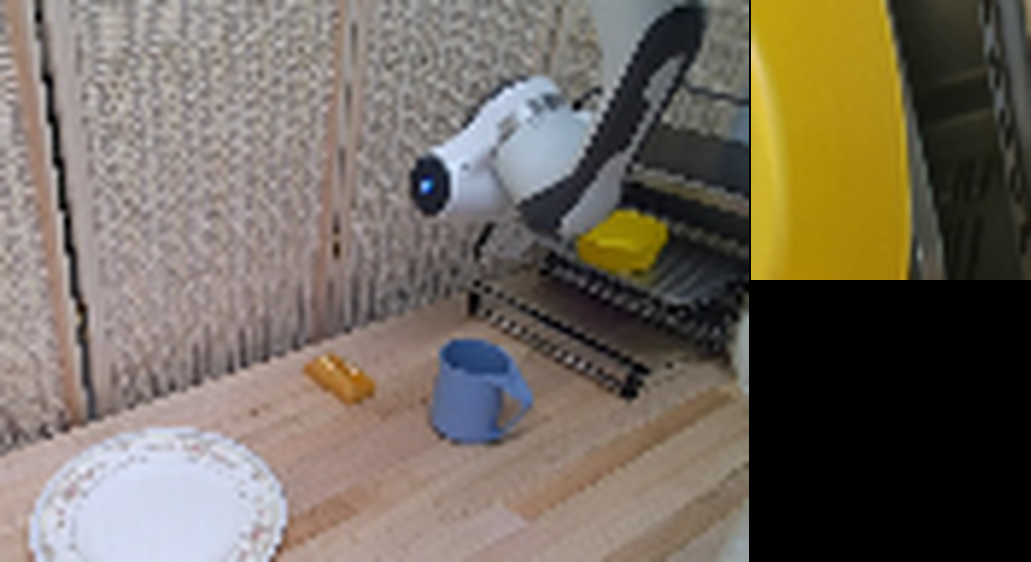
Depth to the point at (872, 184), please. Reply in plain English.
22.0 cm, roughly.
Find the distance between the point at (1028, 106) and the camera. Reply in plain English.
Depth: 32.4 cm.
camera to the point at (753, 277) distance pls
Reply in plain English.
21.0 cm from the camera.
